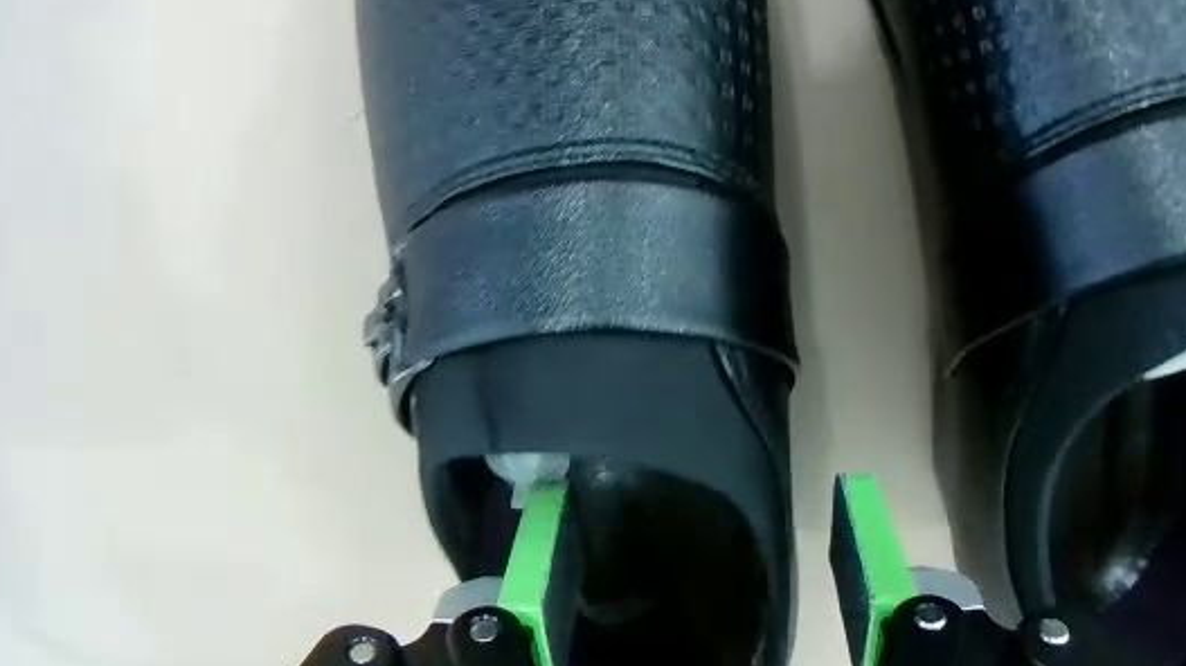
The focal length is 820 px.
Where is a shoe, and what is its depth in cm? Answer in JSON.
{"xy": [583, 318], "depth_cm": 11.2}
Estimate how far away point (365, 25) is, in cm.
13.8
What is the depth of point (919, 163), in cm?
17.4
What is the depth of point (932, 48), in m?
0.15
